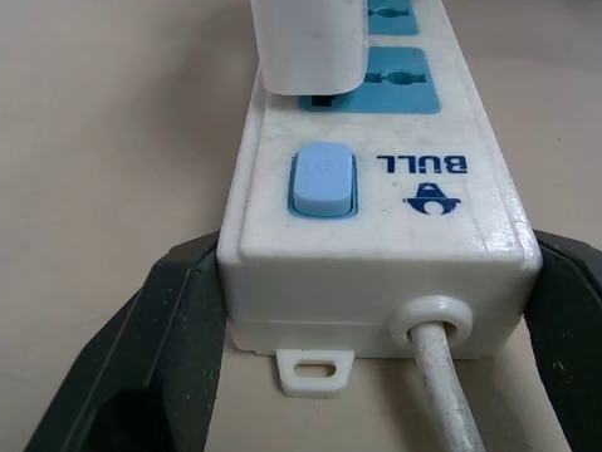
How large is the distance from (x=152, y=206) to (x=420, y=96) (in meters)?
0.08

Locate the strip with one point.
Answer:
(448,221)

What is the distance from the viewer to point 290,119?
11.1 centimetres

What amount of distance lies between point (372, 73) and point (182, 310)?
0.08 meters

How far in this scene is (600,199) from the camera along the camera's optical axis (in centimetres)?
13.8

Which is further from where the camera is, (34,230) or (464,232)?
(34,230)

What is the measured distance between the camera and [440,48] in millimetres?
135

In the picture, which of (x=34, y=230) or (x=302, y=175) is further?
(x=34, y=230)

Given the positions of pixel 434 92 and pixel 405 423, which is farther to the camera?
pixel 434 92

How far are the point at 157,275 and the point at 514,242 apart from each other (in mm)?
60

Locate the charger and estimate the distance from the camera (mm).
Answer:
(306,0), 91 mm

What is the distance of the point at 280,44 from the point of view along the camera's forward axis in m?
0.10

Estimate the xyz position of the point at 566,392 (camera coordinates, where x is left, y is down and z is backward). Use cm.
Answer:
(-4.2, 2.7, -7.7)

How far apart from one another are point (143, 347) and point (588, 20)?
0.797 feet

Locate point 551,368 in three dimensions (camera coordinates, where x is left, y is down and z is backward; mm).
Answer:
(-42, 24, -83)

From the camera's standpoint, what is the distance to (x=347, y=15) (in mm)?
96

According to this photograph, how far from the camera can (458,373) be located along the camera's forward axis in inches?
4.00

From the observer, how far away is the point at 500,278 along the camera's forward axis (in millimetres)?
85

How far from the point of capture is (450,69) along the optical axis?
127 mm
